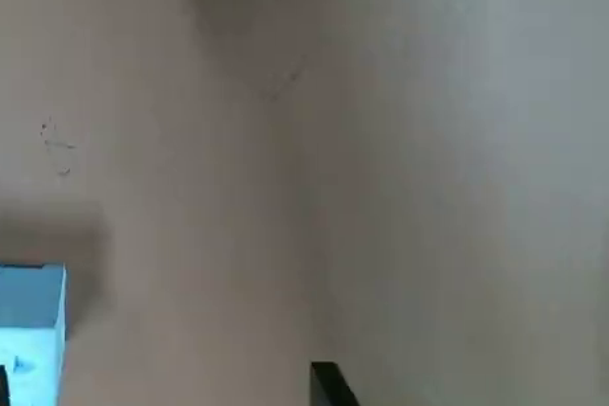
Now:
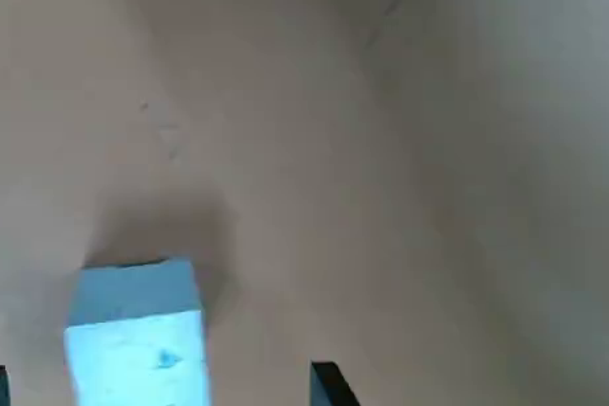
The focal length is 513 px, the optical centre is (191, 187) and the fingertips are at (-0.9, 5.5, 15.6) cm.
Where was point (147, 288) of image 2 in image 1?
[16, 295]
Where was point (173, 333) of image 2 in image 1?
[30, 345]
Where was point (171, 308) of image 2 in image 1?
[31, 322]
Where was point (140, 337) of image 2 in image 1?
out of view
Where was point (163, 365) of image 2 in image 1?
[17, 370]
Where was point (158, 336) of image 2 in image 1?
[15, 345]
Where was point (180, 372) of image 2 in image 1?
[32, 378]
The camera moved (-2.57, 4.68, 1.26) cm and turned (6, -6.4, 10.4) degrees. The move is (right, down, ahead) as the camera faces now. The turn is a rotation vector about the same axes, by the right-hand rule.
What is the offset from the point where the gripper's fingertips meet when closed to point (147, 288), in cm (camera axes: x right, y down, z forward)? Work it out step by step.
In image 1: (16, 295)
Lens distortion: small
Without the rotation = (16, 295) rotated by (-6, 6.4, -10.4) degrees = (100, 373)
Shift in y = 373 - 288 = 85 px
Pixels from centre = 373 - 187 = 186 px
Depth = (focal length × move down - pixels from centre × move ahead) / shift = (513 × 4.68 - 186 × 1.26) / 85 = (2400.84 - 234.36) / 85 = 2166.48 / 85 = 25.5 cm
Right of the camera = (x - centre x) × depth / focal length = (147 - 191) × 25.5 / 513 = -2.2 cm
Down from the camera = (y - centre y) × depth / focal length = (288 - 187) × 25.5 / 513 = 5.0 cm
From the fingertips = (right, down, depth) - fingertips = (-2.2, 5.0, 25.5) - (-0.9, 5.5, 15.6) = (-1.3, -0.5, 9.9) cm
Would closing now pinch that exact spot? no
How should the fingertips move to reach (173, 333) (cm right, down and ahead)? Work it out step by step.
In image 1: (30, 345)
Lens distortion: small
Without the rotation = (30, 345) rotated by (-6, 6.4, -10.4) degrees = (122, 423)
Shift in y = 423 - 333 = 90 px
Pixels from centre = 423 - 187 = 236 px
Depth = (focal length × move down - pixels from centre × move ahead) / shift = (513 × 4.68 - 236 × 1.26) / 90 = (2400.84 - 297.36) / 90 = 2103.48 / 90 = 23.4 cm
Right of the camera = (x - centre x) × depth / focal length = (173 - 191) × 23.4 / 513 = -0.8 cm
Down from the camera = (y - centre y) × depth / focal length = (333 - 187) × 23.4 / 513 = 6.7 cm
From the fingertips = (right, down, depth) - fingertips = (-0.8, 6.7, 23.4) - (-0.9, 5.5, 15.6) = (0.1, 1.2, 7.8) cm
Would closing now pinch that exact spot? no
